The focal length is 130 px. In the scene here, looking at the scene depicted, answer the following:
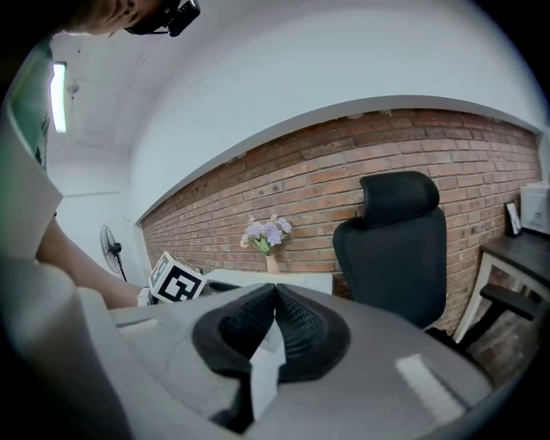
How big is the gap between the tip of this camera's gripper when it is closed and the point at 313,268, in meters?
0.56

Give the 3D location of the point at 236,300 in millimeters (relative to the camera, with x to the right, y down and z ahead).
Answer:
(-26, 54, 75)

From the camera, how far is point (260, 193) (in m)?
0.68

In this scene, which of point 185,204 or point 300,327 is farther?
point 185,204

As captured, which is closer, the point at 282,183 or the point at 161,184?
the point at 282,183

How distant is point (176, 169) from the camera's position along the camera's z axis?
78.7 centimetres

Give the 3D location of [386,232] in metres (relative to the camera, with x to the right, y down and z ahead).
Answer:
(0.368, 0.046, 0.356)

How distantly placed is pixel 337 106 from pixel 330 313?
585 millimetres

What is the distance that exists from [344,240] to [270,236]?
0.28m

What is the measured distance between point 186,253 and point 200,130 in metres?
1.08

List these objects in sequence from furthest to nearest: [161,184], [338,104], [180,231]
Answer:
[180,231]
[161,184]
[338,104]

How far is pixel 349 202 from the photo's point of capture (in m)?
0.51

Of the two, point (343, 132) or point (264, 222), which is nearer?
point (343, 132)

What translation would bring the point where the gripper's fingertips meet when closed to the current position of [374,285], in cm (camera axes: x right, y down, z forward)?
(32.0, 16.2, 22.3)

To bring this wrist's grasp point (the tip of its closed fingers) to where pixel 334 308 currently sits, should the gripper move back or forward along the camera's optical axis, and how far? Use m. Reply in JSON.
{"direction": "back", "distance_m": 0.041}

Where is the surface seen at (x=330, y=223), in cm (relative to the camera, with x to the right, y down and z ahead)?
(23.9, 1.9, 55.0)

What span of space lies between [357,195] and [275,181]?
1.270ft

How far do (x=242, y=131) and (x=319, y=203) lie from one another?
0.48m

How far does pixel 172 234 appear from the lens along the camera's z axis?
1205 millimetres

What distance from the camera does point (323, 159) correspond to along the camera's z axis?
52.7 cm

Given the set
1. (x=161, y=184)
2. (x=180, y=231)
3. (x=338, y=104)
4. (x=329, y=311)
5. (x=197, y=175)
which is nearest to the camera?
(x=329, y=311)

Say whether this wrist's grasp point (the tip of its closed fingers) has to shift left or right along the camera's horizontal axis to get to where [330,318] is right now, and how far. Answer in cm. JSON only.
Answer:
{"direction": "right", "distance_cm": 3.6}

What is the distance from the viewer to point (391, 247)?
34.4 centimetres

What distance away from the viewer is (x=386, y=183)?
0.33 metres

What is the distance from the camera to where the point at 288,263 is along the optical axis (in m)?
0.66

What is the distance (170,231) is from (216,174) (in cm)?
99.8

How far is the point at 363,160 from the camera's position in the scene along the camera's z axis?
45.9 cm
